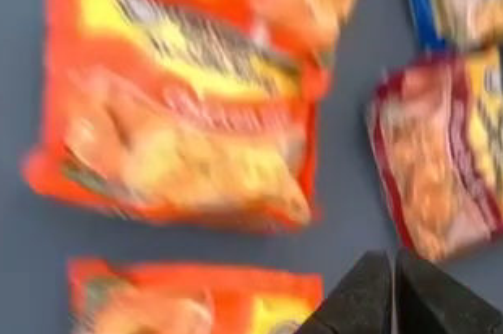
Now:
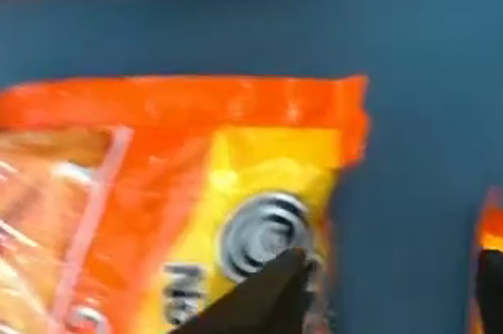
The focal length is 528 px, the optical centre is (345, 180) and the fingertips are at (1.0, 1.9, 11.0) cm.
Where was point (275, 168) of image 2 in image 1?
[284, 310]
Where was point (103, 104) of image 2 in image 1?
[198, 277]
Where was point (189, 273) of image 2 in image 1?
out of view
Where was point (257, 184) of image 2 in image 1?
[278, 316]
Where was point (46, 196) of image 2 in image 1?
[181, 317]
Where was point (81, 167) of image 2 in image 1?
[198, 305]
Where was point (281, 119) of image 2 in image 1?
[282, 291]
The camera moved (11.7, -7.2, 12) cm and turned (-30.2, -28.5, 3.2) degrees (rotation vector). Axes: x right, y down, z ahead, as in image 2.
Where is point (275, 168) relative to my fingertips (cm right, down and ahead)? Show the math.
Match in image 1: (284, 310)
Lens distortion: small
With the camera's turn undone = (284, 310) rotated by (30.2, 28.5, -3.2) degrees = (565, 13)
Shift in x = 565 - 275 = 290 px
Pixels from centre = 565 - 345 = 220 px
Depth = (focal length × move right - pixels from centre × move ahead) / shift = (528 × 11.7 - 220 × 12) / 290 = (6177.6 - 2640) / 290 = 3537.6 / 290 = 12.2 cm
Right of the camera = (x - centre x) × depth / focal length = (275 - 345) × 12.2 / 528 = -1.6 cm
Down from the camera = (y - centre y) × depth / focal length = (168 - 180) × 12.2 / 528 = -0.3 cm
Offset = (right, down, depth) - fingertips = (-1.6, -0.3, 12.2) - (1.0, 1.9, 11.0) = (-2.6, -2.2, 1.2) cm
Is that point where the fingertips would close? no
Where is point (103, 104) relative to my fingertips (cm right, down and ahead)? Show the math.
Match in image 1: (198, 277)
Lens distortion: small
With the camera's turn undone = (198, 277) rotated by (30.2, 28.5, -3.2) degrees = (470, -15)
Shift in x = 470 - 103 = 367 px
Pixels from centre = 470 - 345 = 125 px
Depth = (focal length × move right - pixels from centre × move ahead) / shift = (528 × 11.7 - 125 × 12) / 367 = (6177.6 - 1500) / 367 = 4677.6 / 367 = 12.7 cm
Right of the camera = (x - centre x) × depth / focal length = (103 - 345) × 12.7 / 528 = -5.8 cm
Down from the camera = (y - centre y) × depth / focal length = (104 - 180) × 12.7 / 528 = -1.8 cm
Offset = (right, down, depth) - fingertips = (-5.8, -1.8, 12.7) - (1.0, 1.9, 11.0) = (-6.8, -3.7, 1.7) cm
Is that point where the fingertips would close? no
